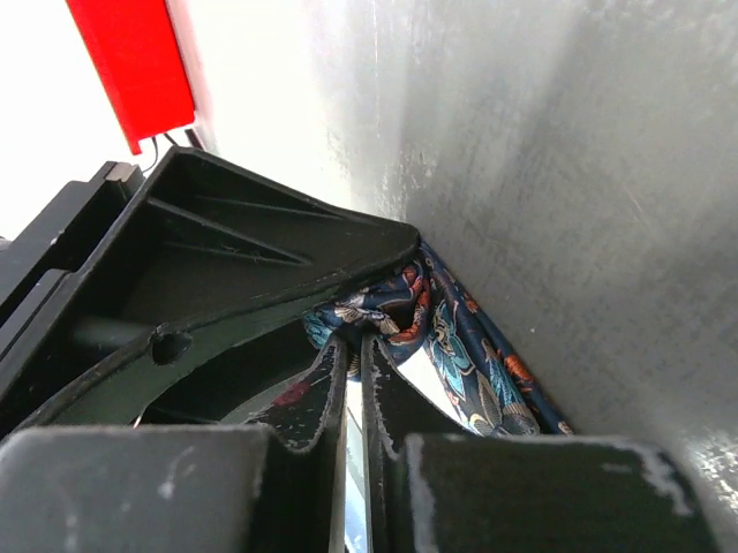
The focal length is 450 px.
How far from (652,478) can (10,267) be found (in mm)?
126

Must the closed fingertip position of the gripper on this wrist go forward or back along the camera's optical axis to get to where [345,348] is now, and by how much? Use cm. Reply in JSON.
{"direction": "back", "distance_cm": 2.2}

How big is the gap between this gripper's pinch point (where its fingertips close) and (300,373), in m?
0.023

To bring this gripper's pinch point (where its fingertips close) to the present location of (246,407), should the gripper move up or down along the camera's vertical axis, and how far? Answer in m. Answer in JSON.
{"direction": "down", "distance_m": 0.022}

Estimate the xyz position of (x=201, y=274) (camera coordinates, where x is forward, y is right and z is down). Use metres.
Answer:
(0.121, -0.045, -0.002)

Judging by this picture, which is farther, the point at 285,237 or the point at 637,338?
the point at 285,237

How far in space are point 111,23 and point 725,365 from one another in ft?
1.612

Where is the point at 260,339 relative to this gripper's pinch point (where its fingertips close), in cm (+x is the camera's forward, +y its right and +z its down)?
(0.5, -3.3, 0.0)

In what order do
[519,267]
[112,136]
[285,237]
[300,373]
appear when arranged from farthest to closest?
1. [112,136]
2. [300,373]
3. [285,237]
4. [519,267]

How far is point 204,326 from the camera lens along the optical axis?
0.353ft

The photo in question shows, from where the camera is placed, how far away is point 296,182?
0.247 meters

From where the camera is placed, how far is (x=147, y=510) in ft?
0.099

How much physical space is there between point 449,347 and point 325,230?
0.051 metres

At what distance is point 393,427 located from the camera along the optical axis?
7.4cm

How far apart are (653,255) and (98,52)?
47.8 centimetres

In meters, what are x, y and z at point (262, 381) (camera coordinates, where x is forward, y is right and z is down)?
(0.148, -0.035, 0.033)

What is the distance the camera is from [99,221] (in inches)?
4.99

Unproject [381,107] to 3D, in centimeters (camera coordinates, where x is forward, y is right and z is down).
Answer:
(13.7, 0.4, -5.3)

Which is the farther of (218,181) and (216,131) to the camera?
(216,131)

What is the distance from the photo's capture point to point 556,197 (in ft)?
0.293

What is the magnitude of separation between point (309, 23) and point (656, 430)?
6.31 inches

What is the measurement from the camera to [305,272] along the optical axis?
125 mm

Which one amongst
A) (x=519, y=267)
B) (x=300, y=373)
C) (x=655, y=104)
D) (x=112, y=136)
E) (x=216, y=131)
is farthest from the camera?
(x=112, y=136)

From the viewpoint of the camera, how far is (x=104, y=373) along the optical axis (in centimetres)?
9.2

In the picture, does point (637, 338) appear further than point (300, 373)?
No

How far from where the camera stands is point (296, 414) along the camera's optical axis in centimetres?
8.2

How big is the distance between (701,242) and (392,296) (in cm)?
8.1
